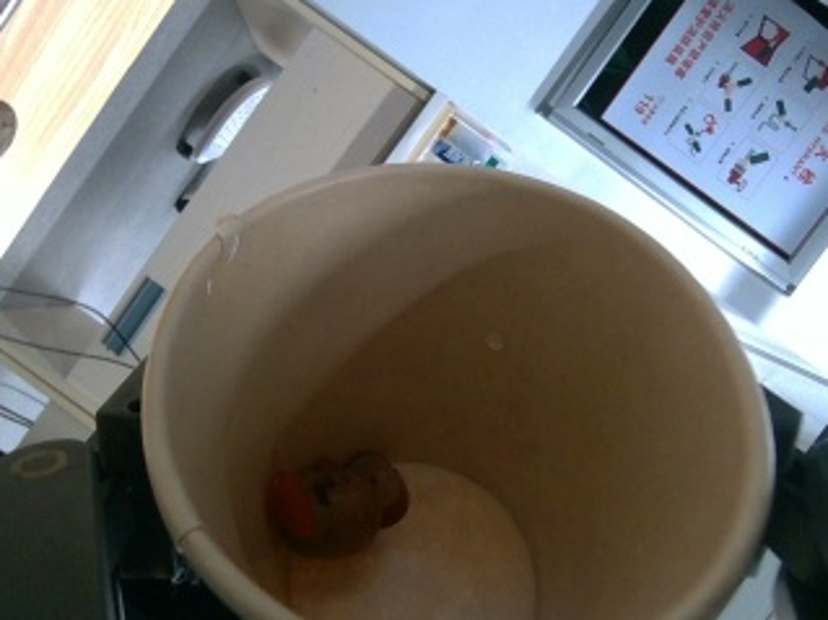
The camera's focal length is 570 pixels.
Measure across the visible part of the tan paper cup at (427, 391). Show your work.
Physical span ≈ 7.7 cm
Edge pixels: (146, 390), (759, 394)
Apparent span = sqrt((759 - 146)^2 + (394 - 390)^2) = 613 px
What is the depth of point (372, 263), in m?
0.11
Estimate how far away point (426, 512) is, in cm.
13.8
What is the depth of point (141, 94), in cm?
154.3
